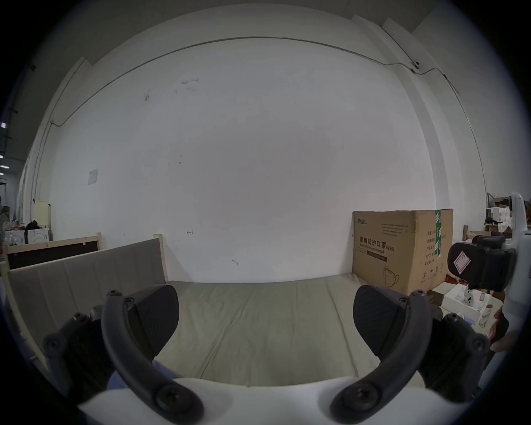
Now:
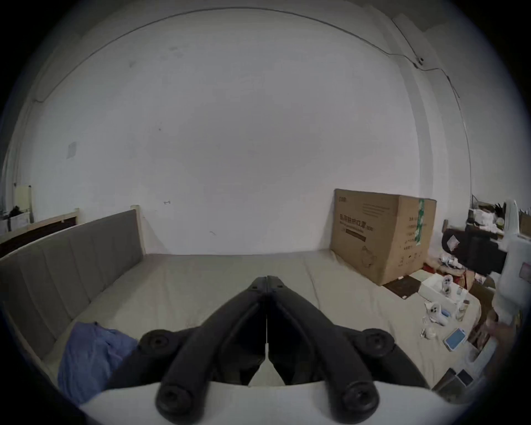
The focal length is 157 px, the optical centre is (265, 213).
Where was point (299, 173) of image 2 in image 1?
[317, 200]
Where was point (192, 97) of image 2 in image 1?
[209, 131]
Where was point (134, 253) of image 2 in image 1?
[157, 279]
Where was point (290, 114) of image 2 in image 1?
[303, 142]
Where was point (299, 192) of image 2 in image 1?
[318, 218]
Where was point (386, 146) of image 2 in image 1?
[399, 161]
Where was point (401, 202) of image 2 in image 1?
[418, 218]
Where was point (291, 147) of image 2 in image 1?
[307, 174]
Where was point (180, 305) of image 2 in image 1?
[203, 331]
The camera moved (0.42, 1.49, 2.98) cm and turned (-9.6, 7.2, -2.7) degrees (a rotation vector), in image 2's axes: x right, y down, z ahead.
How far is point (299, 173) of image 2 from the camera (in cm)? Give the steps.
Match in image 1: (317, 200)
Lens distortion: small
Corrected for the turn = (317, 200) rotated by (9.6, -7.2, 2.7) degrees = (298, 176)
Disparity in y = 176 − 173 = 3 px, too small to triangulate
Depth by eye ≈ 109.8 cm
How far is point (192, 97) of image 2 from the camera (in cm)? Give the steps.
Match in image 1: (209, 131)
Lens distortion: too large to triangulate
Depth by eye ≈ 87.4 cm
